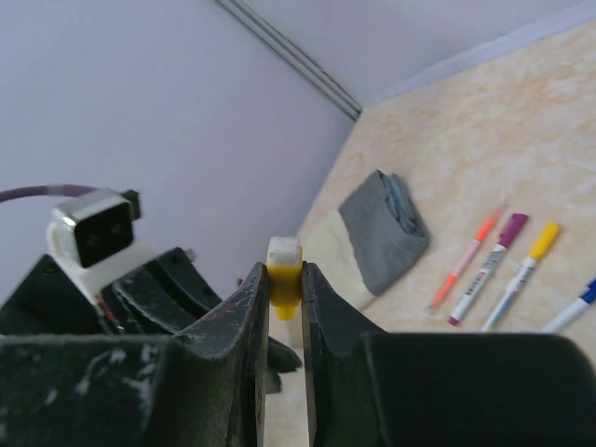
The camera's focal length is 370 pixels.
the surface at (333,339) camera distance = 8 centimetres
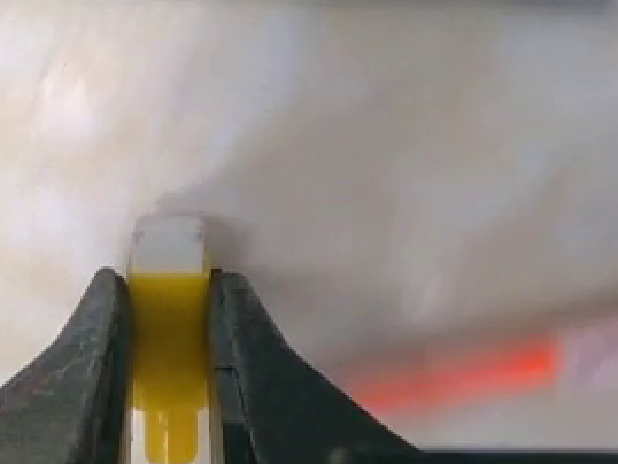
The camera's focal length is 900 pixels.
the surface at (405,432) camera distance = 16 centimetres
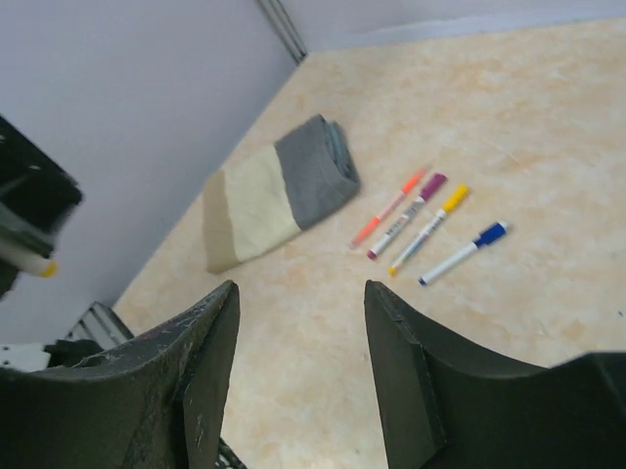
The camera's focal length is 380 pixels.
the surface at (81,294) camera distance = 75 centimetres
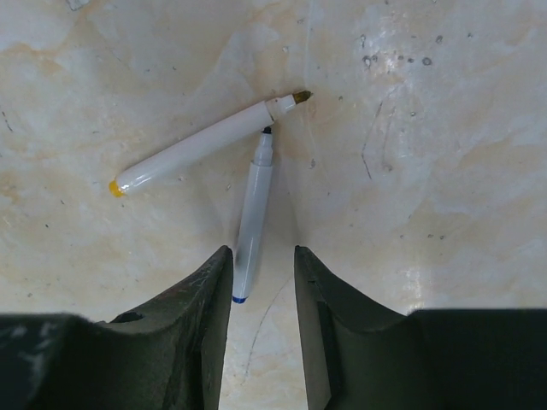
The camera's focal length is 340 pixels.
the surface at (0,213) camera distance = 15 centimetres
